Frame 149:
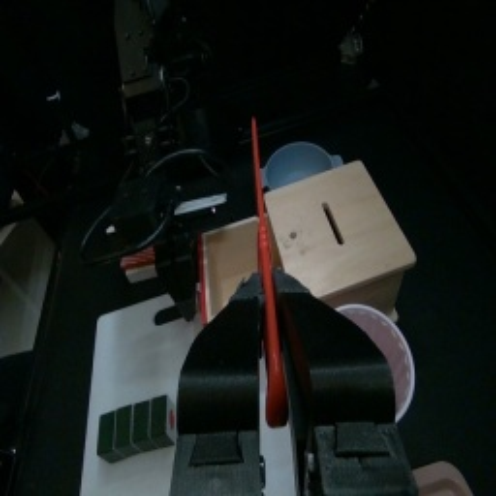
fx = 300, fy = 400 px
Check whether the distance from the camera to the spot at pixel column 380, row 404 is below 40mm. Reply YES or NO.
NO
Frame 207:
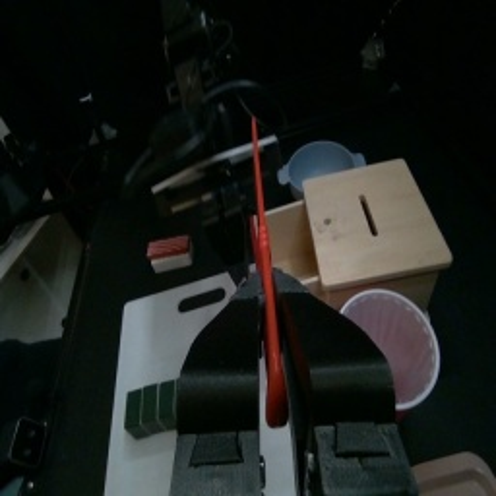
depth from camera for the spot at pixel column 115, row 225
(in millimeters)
about 627mm
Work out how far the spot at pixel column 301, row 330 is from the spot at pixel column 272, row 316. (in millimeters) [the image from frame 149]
about 21mm
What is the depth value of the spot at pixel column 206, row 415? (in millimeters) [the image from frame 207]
about 70mm
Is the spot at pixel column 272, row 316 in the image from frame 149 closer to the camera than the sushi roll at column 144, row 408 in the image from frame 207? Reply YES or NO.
YES
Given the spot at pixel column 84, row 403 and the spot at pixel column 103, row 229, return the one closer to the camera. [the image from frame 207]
the spot at pixel column 84, row 403
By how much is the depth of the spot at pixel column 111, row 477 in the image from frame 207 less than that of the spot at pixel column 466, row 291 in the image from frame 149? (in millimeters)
72mm
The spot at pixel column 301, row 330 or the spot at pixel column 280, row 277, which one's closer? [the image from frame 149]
the spot at pixel column 301, row 330
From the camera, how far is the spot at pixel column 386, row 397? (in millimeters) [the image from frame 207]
about 71mm
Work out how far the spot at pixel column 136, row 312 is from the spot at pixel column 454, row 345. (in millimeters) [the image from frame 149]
about 480mm
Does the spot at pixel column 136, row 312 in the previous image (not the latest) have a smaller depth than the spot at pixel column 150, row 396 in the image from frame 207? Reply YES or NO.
NO
